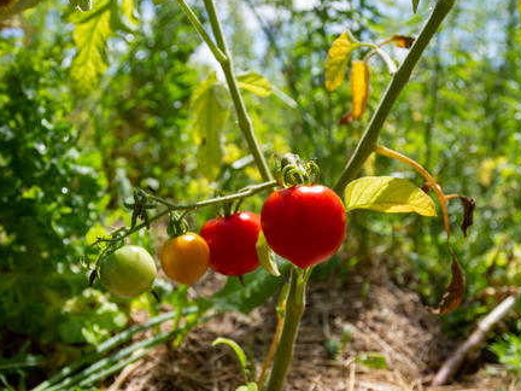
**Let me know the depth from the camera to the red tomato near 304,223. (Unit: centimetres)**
about 27 cm

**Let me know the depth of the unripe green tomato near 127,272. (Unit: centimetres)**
about 28 cm

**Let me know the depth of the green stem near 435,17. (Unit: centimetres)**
about 29 cm

